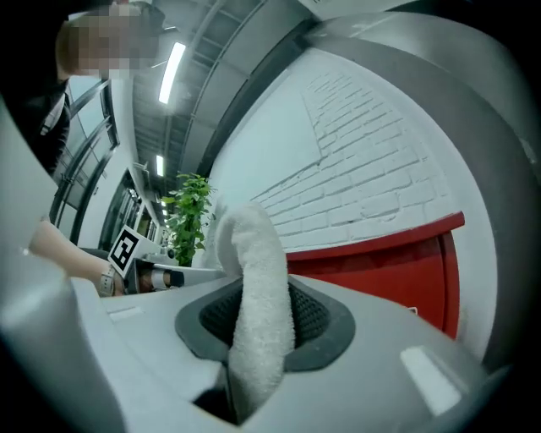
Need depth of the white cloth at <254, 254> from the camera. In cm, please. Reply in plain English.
Measured from the camera, the white cloth at <254, 254> is 8.7 centimeters away.
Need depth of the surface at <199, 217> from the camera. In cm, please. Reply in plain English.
Measured from the camera, the surface at <199, 217> is 143.5 centimeters away.
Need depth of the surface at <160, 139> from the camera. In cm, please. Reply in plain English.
Measured from the camera, the surface at <160, 139> is 277.3 centimeters away.
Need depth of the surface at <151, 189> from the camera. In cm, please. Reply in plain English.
Measured from the camera, the surface at <151, 189> is 496.0 centimeters away.
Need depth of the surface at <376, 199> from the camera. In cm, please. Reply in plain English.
Measured from the camera, the surface at <376, 199> is 33.4 centimeters away.
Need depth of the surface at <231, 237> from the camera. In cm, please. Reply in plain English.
Measured from the camera, the surface at <231, 237> is 10.4 centimeters away.
